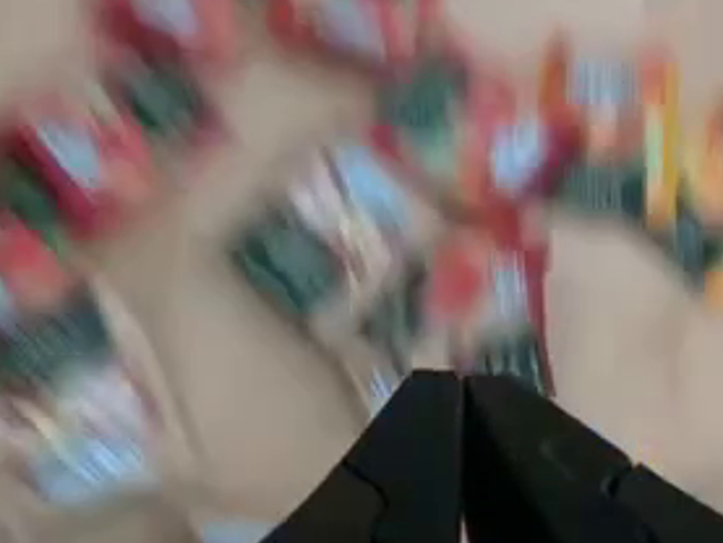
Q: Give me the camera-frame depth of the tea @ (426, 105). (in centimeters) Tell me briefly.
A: 34.2 centimetres or so.
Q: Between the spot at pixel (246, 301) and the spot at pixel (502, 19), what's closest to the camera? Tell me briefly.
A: That would be the spot at pixel (246, 301).
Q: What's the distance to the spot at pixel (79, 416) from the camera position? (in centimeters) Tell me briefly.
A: Close to 28.7 centimetres.
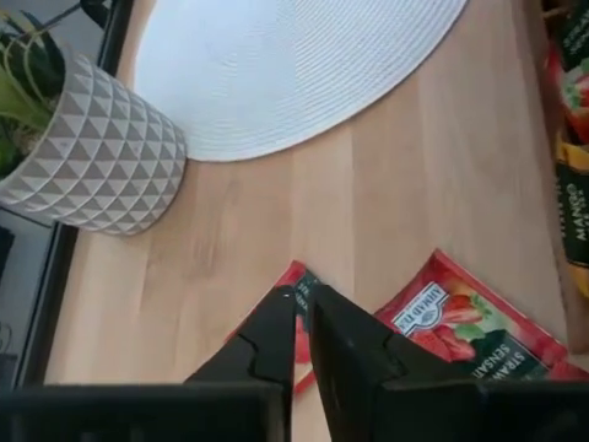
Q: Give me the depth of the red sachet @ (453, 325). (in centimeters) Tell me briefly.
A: 21.8 centimetres or so.
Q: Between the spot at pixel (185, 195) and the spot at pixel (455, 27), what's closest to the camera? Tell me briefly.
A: That would be the spot at pixel (455, 27).
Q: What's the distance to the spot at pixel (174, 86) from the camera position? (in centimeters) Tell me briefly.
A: Close to 41.0 centimetres.
